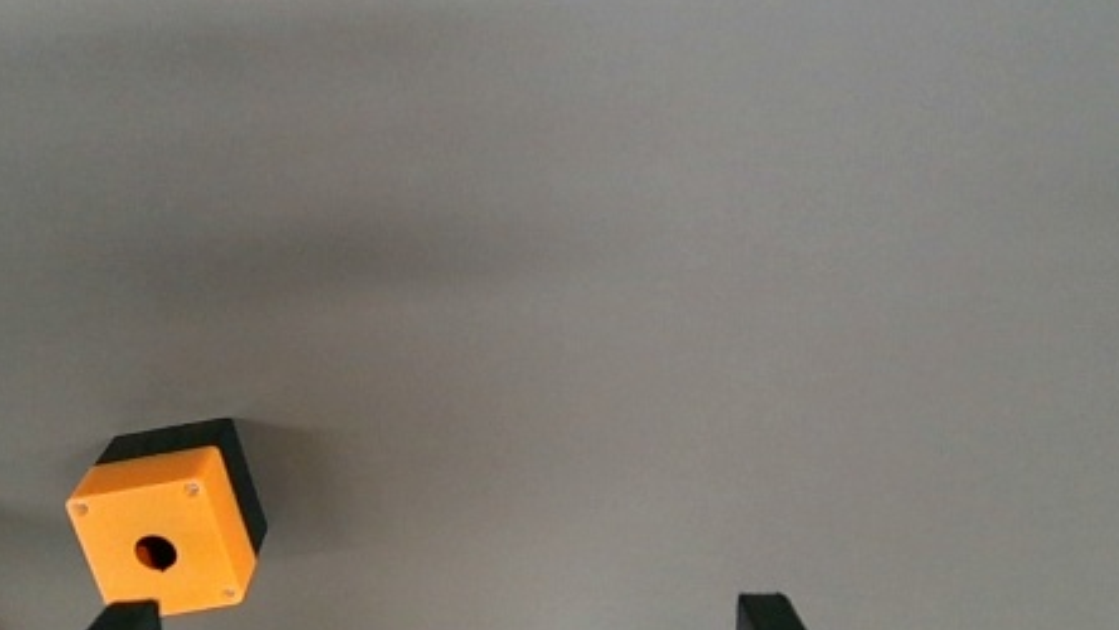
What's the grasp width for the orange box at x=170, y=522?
That'd be about 9.3 centimetres.
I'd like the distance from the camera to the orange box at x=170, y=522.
Somewhere near 49.6 centimetres.
